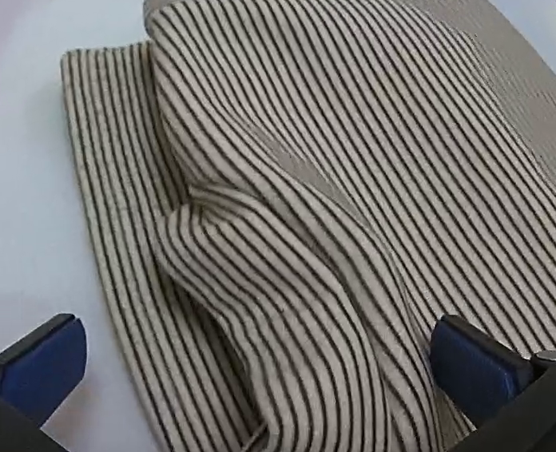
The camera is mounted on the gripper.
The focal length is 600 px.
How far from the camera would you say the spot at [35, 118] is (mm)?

Maybe 242 mm.

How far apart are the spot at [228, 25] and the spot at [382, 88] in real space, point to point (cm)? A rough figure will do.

Straight line: 6 cm.

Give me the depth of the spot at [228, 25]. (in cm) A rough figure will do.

That's 20 cm.

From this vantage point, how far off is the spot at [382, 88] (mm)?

Looks like 198 mm.

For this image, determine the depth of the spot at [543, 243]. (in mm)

Approximately 172 mm.

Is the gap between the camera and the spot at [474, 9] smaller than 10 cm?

no

